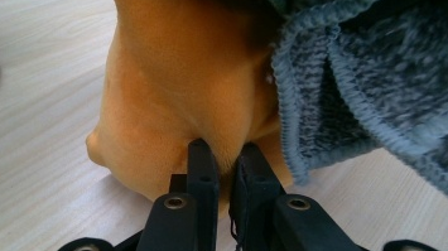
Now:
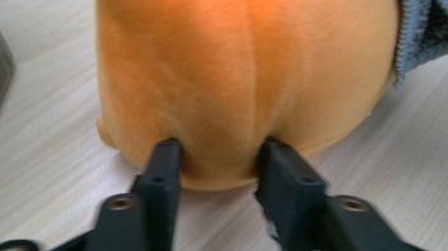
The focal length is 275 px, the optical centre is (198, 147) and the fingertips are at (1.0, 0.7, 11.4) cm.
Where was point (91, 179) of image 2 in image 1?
[72, 190]
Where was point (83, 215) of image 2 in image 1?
[63, 224]
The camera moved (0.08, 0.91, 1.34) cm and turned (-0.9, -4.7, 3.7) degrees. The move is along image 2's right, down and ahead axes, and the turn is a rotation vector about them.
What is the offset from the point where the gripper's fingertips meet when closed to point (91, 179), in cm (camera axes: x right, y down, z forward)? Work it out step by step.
In image 1: (72, 190)
Lens distortion: small
Without the rotation = (72, 190) rotated by (0.9, 4.7, -3.7) degrees = (101, 191)
Shift in y = 191 - 179 = 12 px
Pixels from centre = 191 - 147 = 44 px
Depth = (focal length * move down - pixels from centre * move ahead) / shift = (275 * 0.91 - 44 * 1.34) / 12 = (250.25 - 58.96) / 12 = 191.29 / 12 = 15.9 cm
Right of the camera = (x - centre x) * depth / focal length = (91 - 198) * 15.9 / 275 = -6.2 cm
Down from the camera = (y - centre y) * depth / focal length = (179 - 147) * 15.9 / 275 = 1.9 cm
Offset = (right, down, depth) - fingertips = (-6.2, 1.9, 15.9) - (1.0, 0.7, 11.4) = (-7.2, 1.2, 4.5) cm
Between the fingers? no
